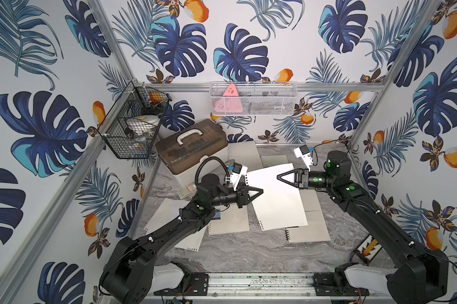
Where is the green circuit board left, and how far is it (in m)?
(178, 303), 0.727 m
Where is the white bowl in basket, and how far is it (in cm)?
(145, 125), 81.7 cm
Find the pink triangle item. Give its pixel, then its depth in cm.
(230, 99), 93.4 cm
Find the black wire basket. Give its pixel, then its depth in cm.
(129, 130), 84.3 cm
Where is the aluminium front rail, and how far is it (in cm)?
(221, 286), 76.7 cm
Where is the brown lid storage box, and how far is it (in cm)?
(181, 150), 98.4 cm
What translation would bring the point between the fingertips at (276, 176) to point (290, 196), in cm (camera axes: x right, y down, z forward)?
4.7, 6.8, -0.6
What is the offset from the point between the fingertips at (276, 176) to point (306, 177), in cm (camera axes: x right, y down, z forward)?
8.3, -0.2, -6.7
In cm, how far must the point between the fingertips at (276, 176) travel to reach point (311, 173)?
11.6
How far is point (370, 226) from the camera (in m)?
0.503
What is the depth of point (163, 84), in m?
0.956
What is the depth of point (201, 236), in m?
0.875
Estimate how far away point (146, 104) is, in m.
1.012
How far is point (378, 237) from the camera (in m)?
0.487
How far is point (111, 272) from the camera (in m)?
0.426
